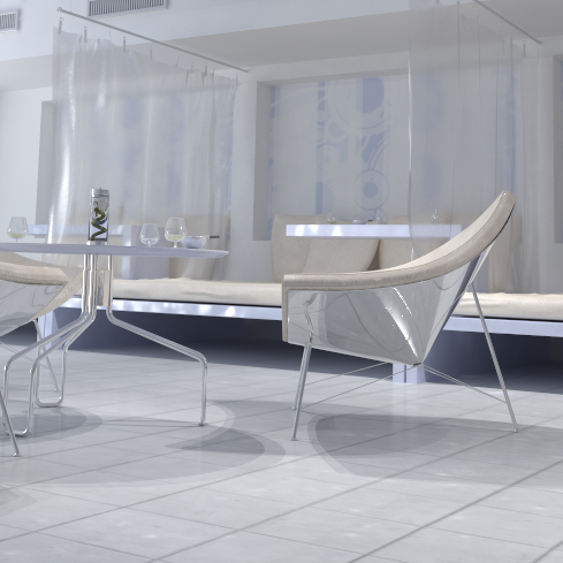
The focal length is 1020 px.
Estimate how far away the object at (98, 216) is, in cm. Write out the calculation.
Edges: (100, 188), (98, 244)
Physical span ≈ 17.9 cm
Span in pixels = sqrt((100 - 98)^2 + (244 - 188)^2) = 56 px
Depth = focal length * physical span / span in pixels = 1020 * 17.9 / 56 = 326.0 cm
